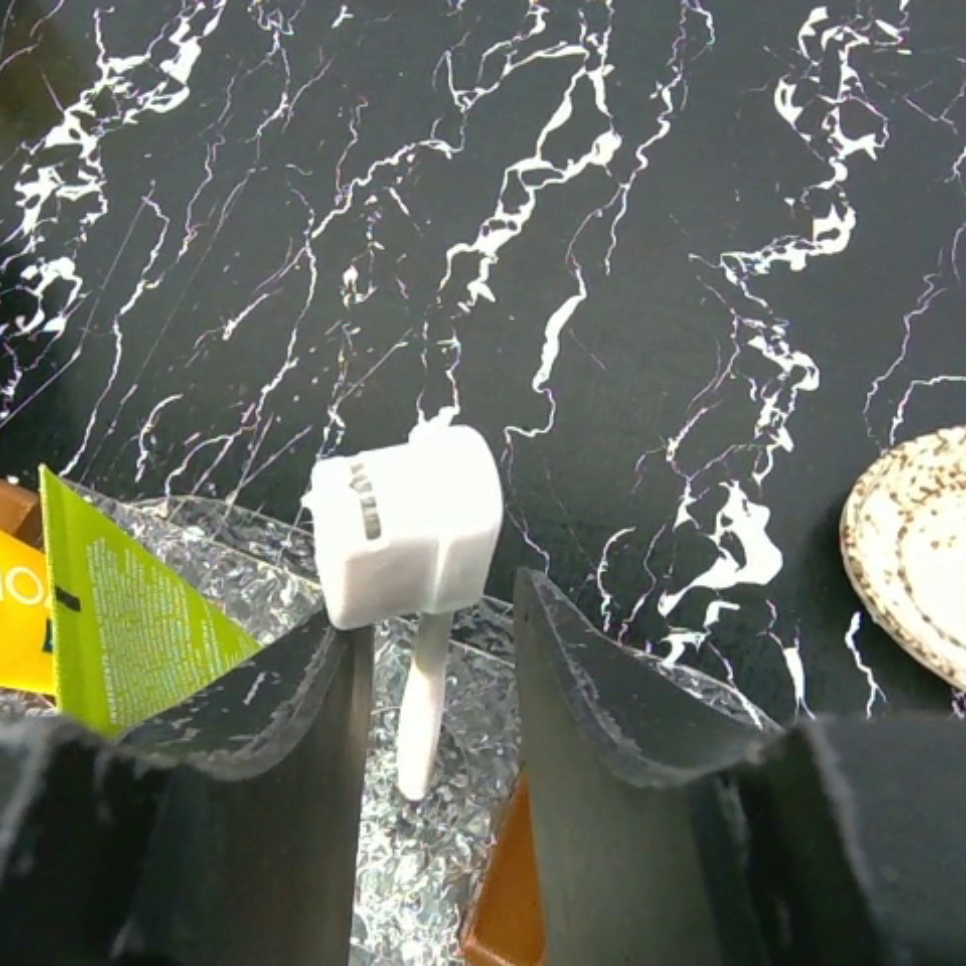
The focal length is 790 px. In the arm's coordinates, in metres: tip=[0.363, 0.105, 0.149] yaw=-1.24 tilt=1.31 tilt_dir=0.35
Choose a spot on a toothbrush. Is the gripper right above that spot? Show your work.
Toothbrush: pixel (405, 528)
Going straight down, the gripper lands at: (447, 594)
Offset right in the image ≈ -0.003 m
Offset up in the image ≈ -0.004 m
Image right, in the arm's axes = (cos(yaw), sin(yaw)) = (cos(-1.24), sin(-1.24)) = (0.325, -0.946)
Image up, in the arm's axes = (-sin(yaw), cos(yaw)) = (0.946, 0.325)
Move = offset right × image right + offset up × image up = -0.003 × (0.325, -0.946) + (-0.004) × (0.946, 0.325) = (-0.005, 0.002) m
Target = tip + move = (0.363, 0.105) + (-0.005, 0.002) = (0.358, 0.107) m
Length of the move = √((-0.005)² + 0.002²) = 0.005 m
Lined up (within 0.02 m)? 0.005 < 0.02, so yes
